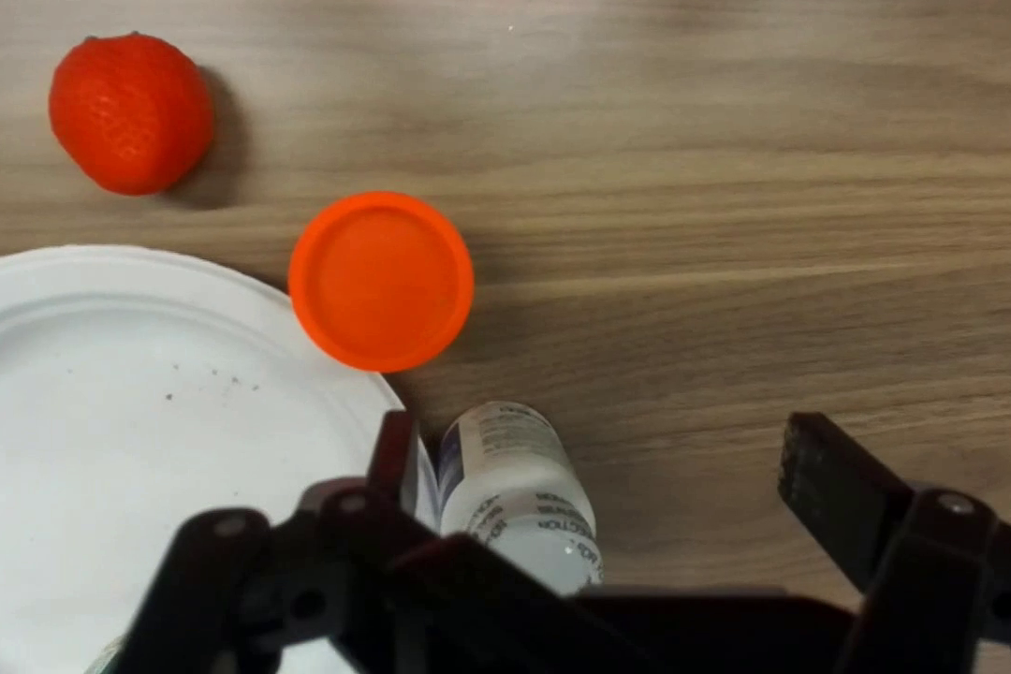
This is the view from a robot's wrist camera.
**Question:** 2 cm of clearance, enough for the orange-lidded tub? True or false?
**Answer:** False.

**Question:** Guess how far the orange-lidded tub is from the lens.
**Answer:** 19.2 cm.

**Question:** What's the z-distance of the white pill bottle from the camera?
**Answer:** 19.0 cm.

